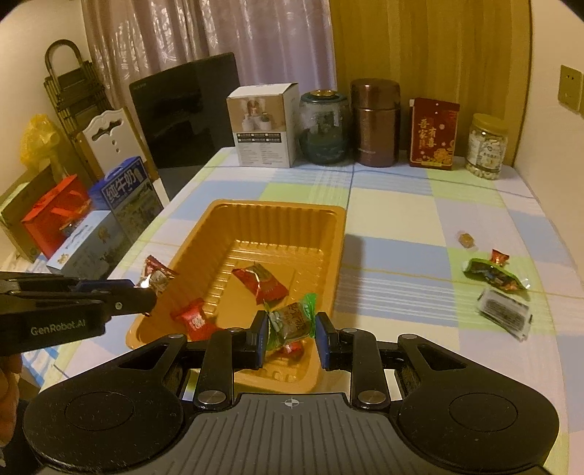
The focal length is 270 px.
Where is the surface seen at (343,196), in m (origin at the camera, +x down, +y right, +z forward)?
(-0.109, 0.102, 0.516)

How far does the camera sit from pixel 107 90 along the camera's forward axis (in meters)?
1.51

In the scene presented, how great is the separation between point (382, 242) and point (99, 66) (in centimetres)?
238.3

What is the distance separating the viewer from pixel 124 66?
1.33 metres

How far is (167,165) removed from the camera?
948 millimetres

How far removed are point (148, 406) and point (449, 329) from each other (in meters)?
0.34

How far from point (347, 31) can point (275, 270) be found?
0.55m

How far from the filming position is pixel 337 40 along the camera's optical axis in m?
0.48

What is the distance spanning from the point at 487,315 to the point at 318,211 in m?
0.28

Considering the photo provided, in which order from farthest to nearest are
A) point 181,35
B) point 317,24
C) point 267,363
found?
point 181,35 > point 317,24 > point 267,363

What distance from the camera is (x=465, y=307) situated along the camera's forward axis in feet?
0.99

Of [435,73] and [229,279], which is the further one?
[435,73]

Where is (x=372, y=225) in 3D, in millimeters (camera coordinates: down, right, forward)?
(-45, 137, 442)

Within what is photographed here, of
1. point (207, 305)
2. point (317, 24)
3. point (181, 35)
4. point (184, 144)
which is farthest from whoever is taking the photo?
point (181, 35)

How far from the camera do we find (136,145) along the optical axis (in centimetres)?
129.2

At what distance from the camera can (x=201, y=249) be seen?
38.1cm

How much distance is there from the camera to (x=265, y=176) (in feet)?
1.97

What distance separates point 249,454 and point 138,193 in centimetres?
102.8

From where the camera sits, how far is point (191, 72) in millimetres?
661

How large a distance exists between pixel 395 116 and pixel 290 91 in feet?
0.78

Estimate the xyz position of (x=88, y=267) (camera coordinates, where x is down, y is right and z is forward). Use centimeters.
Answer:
(4.6, -62.6, 67.8)

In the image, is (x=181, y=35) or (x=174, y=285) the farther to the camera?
(x=181, y=35)
